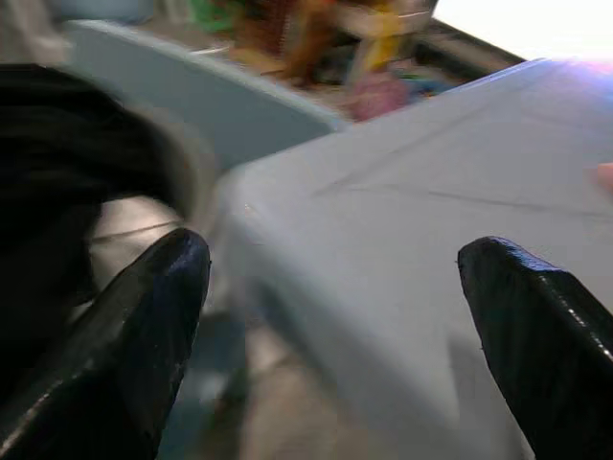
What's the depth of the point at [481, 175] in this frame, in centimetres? 18.2
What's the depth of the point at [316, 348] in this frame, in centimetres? 12.4
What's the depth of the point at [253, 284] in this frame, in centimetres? 13.6
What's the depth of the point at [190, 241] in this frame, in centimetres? 9.4
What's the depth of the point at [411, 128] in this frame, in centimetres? 19.8
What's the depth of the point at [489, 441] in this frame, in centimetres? 8.6
